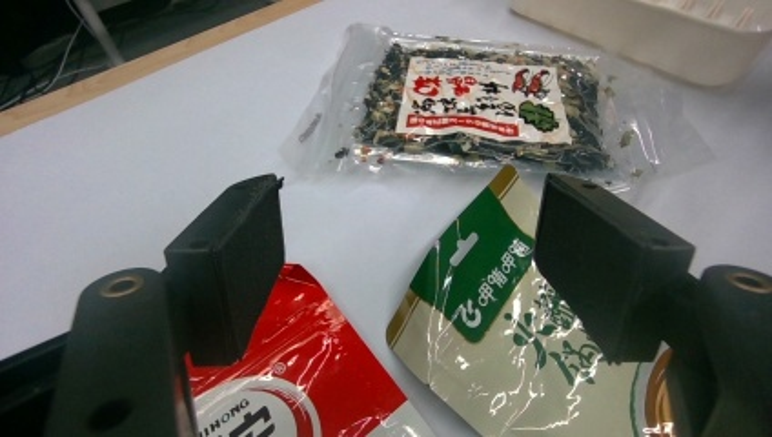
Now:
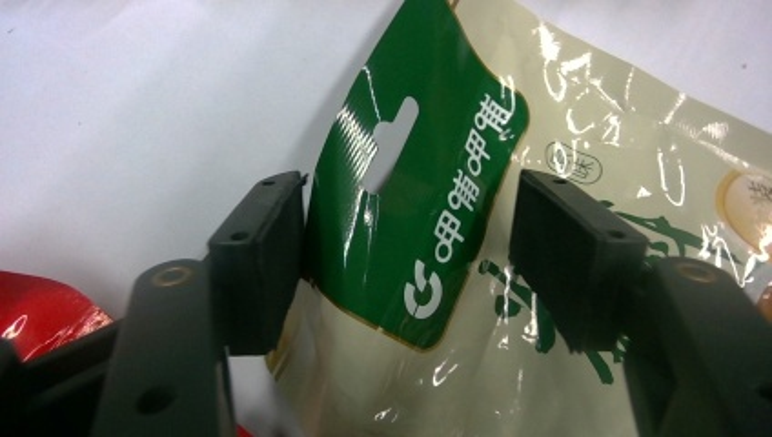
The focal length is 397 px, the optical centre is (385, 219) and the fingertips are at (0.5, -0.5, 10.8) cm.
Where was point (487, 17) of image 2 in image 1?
[519, 208]
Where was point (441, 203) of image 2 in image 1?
[483, 278]
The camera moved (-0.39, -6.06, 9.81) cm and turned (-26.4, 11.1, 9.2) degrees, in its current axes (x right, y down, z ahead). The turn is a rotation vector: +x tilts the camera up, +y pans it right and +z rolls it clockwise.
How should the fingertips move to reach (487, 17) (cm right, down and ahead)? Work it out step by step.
Match in image 1: (519, 208)
Lens distortion: small
With the camera's turn undone = (519, 208) rotated by (26.4, -11.1, -9.2) degrees = (430, -5)
Disparity in x = 430 - 487 = -57 px
Pixels from centre = 430 - 385 = 45 px
Depth = (focal length × move right - pixels from centre × move ahead) / disparity = (397 × (-0.39) - 45 × 9.81) / (-57) = (-154.83 - 441.45) / (-57) = -596.28 / (-57) = 10.5 cm
Right of the camera = (x - centre x) × depth / focal length = (487 - 385) × 10.5 / 397 = 2.7 cm
Down from the camera = (y - centre y) × depth / focal length = (17 - 219) × 10.5 / 397 = -5.3 cm
From the fingertips = (right, down, depth) - fingertips = (2.7, -5.3, 10.5) - (0.5, -0.5, 10.8) = (2.2, -4.8, -0.3) cm
Between the fingers? no
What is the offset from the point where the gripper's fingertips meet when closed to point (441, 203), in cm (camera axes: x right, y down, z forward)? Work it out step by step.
Match in image 1: (483, 278)
Lens distortion: small
With the camera's turn undone = (483, 278) rotated by (26.4, -11.1, -9.2) degrees = (399, 81)
Disparity in y = 81 - 203 = -122 px
Pixels from centre = 81 - 219 = -138 px
Depth = (focal length × move down - pixels from centre × move ahead) / disparity = (397 × (-6.06) - (-138) × 9.81) / (-122) = (-2405.82 - (-1353.78)) / (-122) = -1052.04 / (-122) = 8.6 cm
Right of the camera = (x - centre x) × depth / focal length = (441 - 385) × 8.6 / 397 = 1.2 cm
Down from the camera = (y - centre y) × depth / focal length = (203 - 219) × 8.6 / 397 = -0.3 cm
From the fingertips = (right, down, depth) - fingertips = (1.2, -0.3, 8.6) - (0.5, -0.5, 10.8) = (0.7, 0.2, -2.2) cm
Between the fingers? yes
